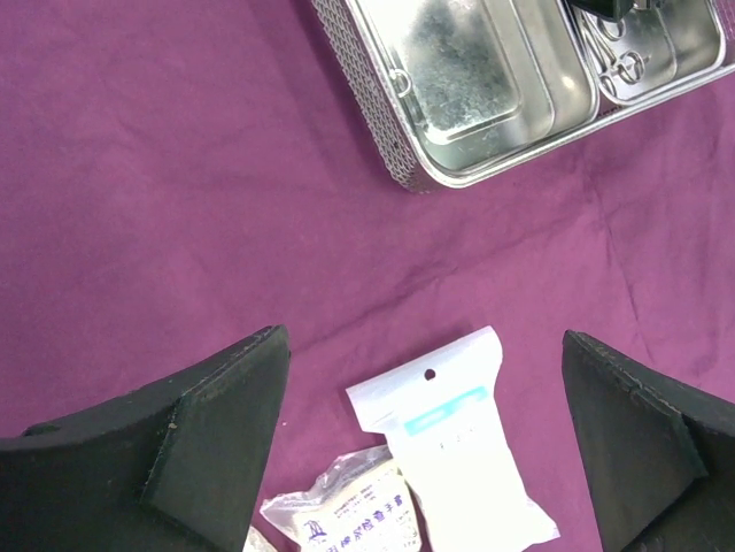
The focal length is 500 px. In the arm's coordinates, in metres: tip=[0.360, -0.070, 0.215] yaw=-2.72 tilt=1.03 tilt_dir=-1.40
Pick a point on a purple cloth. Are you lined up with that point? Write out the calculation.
Purple cloth: at (179, 212)
Going straight down, the gripper lands at: (315, 334)
Gap right in the picture ~ -0.084 m
Gap up in the picture ~ 0.074 m
Picture right, in the arm's axes = (cos(yaw), sin(yaw)) = (cos(-2.72), sin(-2.72)) = (-0.912, -0.409)
Picture up, in the arm's axes = (-sin(yaw), cos(yaw)) = (0.409, -0.912)
Move = gap right * picture right + gap up * picture up = -0.084 * (-0.912, -0.409) + 0.074 * (0.409, -0.912) = (0.107, -0.033) m
Goal = tip + move = (0.360, -0.070) + (0.107, -0.033) = (0.467, -0.103) m
Distance to move = sqrt(0.107**2 + (-0.033)**2) = 0.112 m
Lined up (within 0.02 m)? 0.112 >= 0.02, so no
